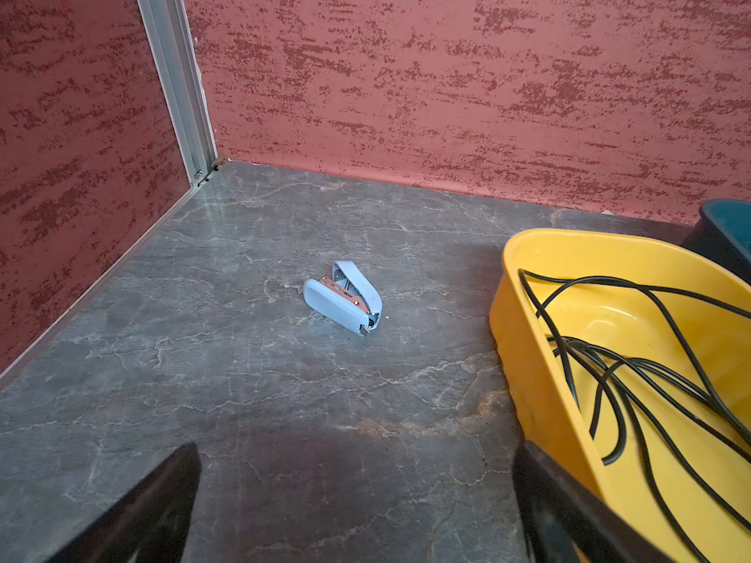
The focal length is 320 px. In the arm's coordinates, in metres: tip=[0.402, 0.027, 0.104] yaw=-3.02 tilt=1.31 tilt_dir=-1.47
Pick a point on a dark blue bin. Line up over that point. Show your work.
Dark blue bin: pixel (730, 241)
Going straight down, the gripper lands at: (339, 542)
Offset right in the picture ≈ 0.299 m
Offset up in the picture ≈ 0.162 m
Picture right, in the arm's axes = (cos(yaw), sin(yaw)) = (cos(-3.02), sin(-3.02)) = (-0.993, -0.121)
Picture up, in the arm's axes = (-sin(yaw), cos(yaw)) = (0.121, -0.993)
Move = offset right * picture right + offset up * picture up = 0.299 * (-0.993, -0.121) + 0.162 * (0.121, -0.993) = (-0.277, -0.197) m
New position = tip + move = (0.402, 0.027) + (-0.277, -0.197) = (0.125, -0.170) m
Length of the move = sqrt((-0.277)^2 + (-0.197)^2) = 0.340 m
Lined up to begin with (within 0.02 m)? 0.340 >= 0.02, so no
